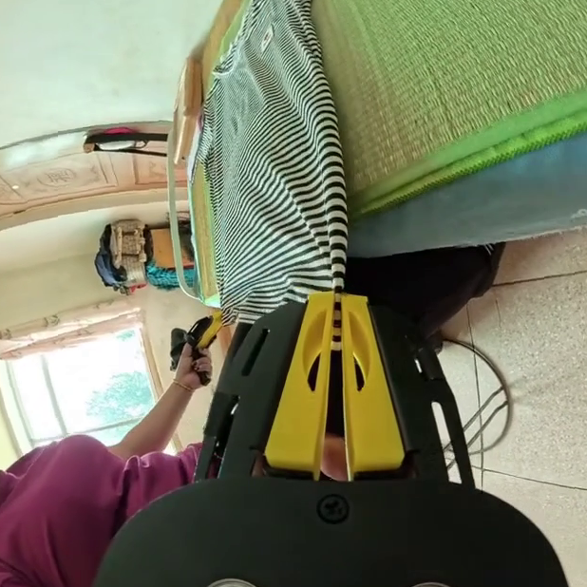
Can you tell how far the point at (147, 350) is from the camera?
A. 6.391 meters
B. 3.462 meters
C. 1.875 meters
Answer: B. 3.462 meters
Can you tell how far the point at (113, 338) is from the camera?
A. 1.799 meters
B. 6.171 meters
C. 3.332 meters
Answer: C. 3.332 meters
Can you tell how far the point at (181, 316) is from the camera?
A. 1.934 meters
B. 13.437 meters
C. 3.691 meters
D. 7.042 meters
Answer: C. 3.691 meters
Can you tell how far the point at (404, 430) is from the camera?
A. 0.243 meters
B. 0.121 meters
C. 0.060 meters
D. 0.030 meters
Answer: C. 0.060 meters
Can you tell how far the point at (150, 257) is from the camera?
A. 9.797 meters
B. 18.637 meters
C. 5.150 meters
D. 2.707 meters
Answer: D. 2.707 meters
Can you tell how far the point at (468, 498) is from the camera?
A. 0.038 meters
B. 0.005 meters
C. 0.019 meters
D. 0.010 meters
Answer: A. 0.038 meters
